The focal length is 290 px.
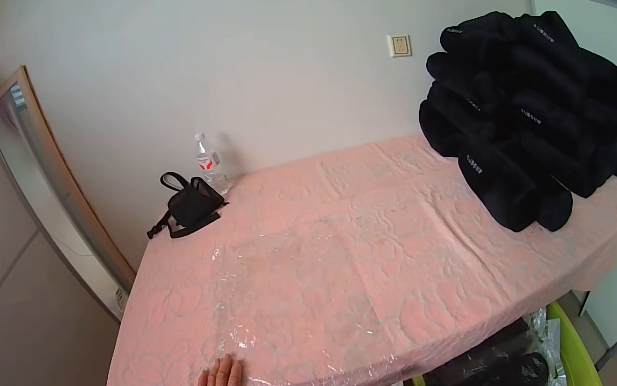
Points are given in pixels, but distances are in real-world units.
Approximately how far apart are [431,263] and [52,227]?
1555mm

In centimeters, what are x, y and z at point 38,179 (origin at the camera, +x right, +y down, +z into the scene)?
(-115.9, -11.9, 83.1)

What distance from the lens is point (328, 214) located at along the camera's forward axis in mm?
736

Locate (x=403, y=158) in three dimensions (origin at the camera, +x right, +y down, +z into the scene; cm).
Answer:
(31.6, -12.0, 92.1)

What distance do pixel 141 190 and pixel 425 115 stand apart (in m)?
1.549

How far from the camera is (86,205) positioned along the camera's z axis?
922 mm

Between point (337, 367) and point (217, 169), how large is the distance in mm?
727

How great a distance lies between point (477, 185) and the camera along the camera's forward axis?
0.653 m

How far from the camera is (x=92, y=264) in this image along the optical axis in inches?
50.44

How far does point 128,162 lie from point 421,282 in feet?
5.495

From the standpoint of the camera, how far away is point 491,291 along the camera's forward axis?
0.441m

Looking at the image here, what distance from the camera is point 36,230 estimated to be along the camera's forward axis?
71.2cm

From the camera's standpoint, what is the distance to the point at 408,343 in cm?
40.3

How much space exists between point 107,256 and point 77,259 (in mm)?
430

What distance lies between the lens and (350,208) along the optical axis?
747mm

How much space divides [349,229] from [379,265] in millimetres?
136

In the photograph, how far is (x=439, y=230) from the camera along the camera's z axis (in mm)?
606

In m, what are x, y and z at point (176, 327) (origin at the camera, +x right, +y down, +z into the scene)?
(-0.272, 0.272, 0.498)
